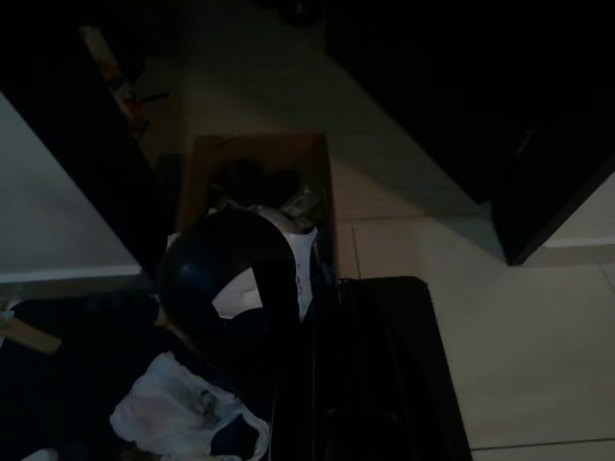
**Question:** Pixel x=479, y=227 — depth? (in mm)
**Answer:** 921 mm

**Question:** Tell me the distance from the viewpoint to pixel x=494, y=446. (in mm)
**Answer:** 669 mm

**Question:** How far is pixel x=68, y=179 from pixel x=489, y=208? (in mm)
**Answer:** 879 mm

**Question:** Find the distance between pixel x=32, y=163 and pixel x=349, y=168. (in mm)
**Answer:** 697 mm

**Question:** Could you work out the distance between pixel x=479, y=227 and pixel x=494, y=446? (in mm)
**Answer:** 461 mm

